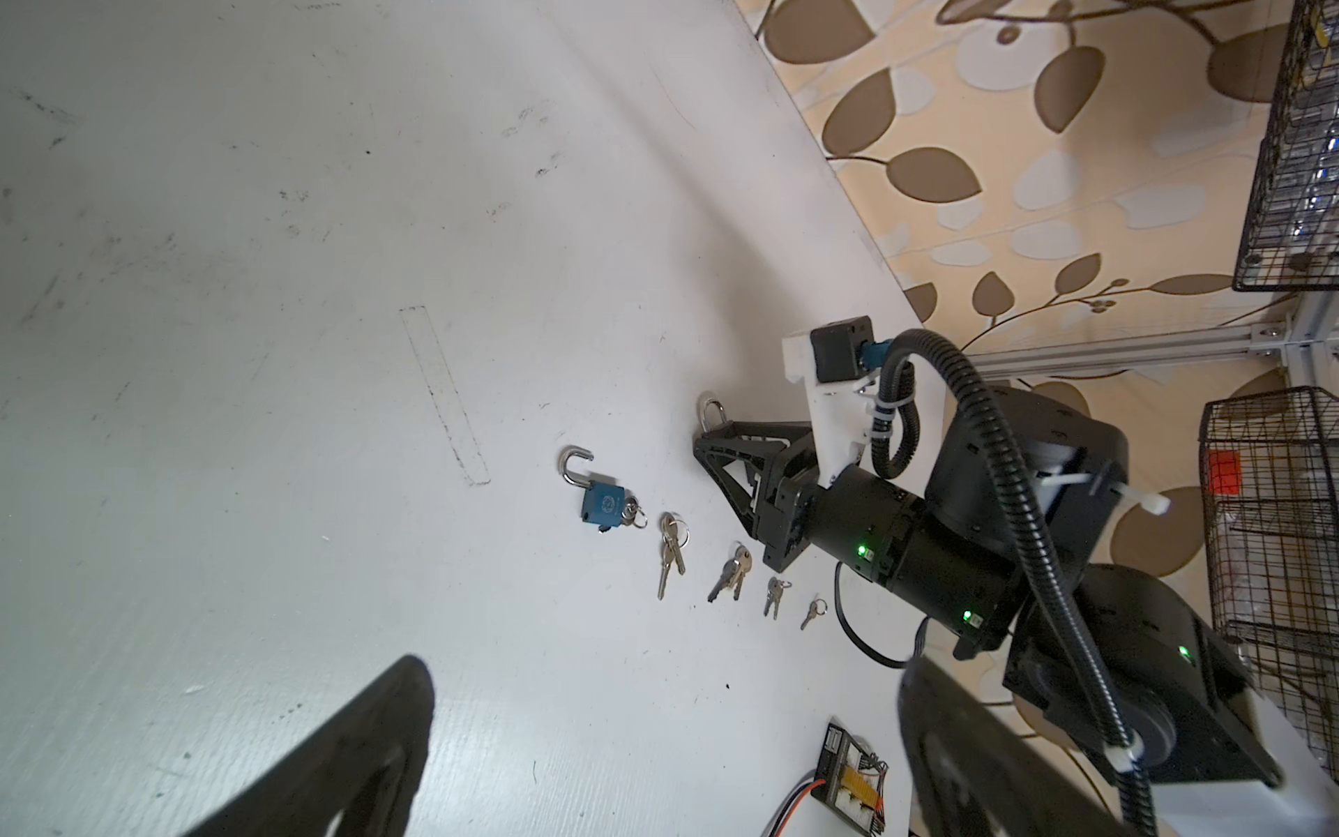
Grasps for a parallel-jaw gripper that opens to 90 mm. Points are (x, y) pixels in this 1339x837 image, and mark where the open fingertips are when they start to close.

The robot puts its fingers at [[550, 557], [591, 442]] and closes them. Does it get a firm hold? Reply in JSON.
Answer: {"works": false, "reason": "misses"}

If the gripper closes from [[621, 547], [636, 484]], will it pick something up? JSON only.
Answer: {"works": false, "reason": "slips"}

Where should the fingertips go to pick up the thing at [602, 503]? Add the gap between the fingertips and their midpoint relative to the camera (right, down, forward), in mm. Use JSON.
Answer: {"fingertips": [[601, 546], [618, 470]], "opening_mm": 47, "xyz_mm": [-38, 55, 303]}

